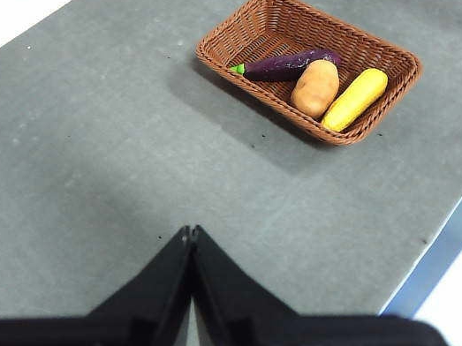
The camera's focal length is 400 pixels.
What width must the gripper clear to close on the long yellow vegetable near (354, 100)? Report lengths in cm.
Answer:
3.8 cm
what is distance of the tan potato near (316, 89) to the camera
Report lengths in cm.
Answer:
54.7 cm
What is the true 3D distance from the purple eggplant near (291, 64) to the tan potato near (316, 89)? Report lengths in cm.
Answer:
7.5 cm
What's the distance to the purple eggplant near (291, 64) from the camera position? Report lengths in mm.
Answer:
602 mm
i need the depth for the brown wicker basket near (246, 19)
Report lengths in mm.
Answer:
670 mm
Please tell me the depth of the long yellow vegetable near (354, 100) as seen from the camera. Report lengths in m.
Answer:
0.543 m
